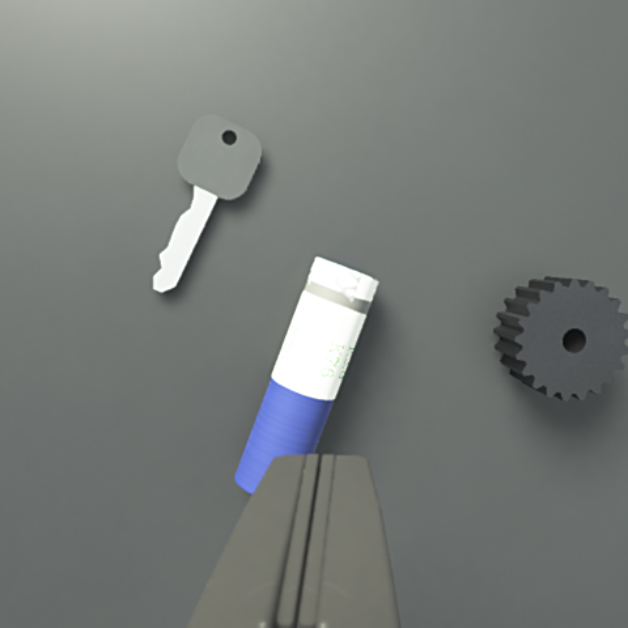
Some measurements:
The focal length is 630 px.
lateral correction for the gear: Right
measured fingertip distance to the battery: 4.8 centimetres
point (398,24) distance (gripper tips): 12.5 centimetres
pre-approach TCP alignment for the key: 3.4 centimetres left; 4.1 centimetres up
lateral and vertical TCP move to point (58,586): 8.0 centimetres left; 6.8 centimetres down
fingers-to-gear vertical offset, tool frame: 0.4 centimetres up
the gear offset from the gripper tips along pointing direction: 5.9 centimetres
